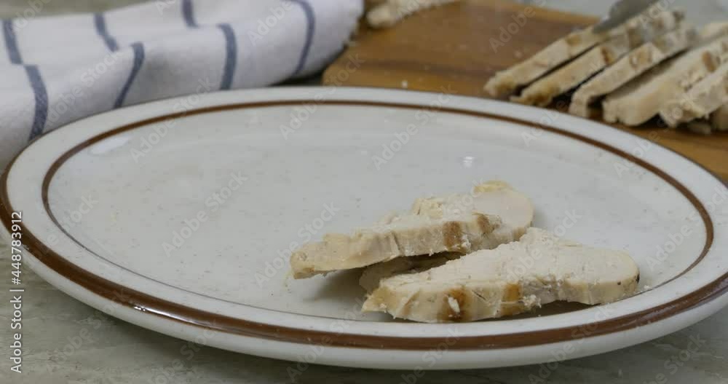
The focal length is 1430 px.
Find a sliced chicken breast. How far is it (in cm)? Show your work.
Location: (509, 280)
Edge pixels: (365, 302), (635, 265)
Size in the image = sqrt((635 - 365)^2 + (302 - 265)^2) = 273 px
Real size ≈ 9.5 cm
Depth = focal length * real size / size in the image = 1430 * 9.5 / 273 = 49.8 cm
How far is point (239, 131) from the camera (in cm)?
67.0
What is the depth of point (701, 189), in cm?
57.9
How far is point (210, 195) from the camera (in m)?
0.612
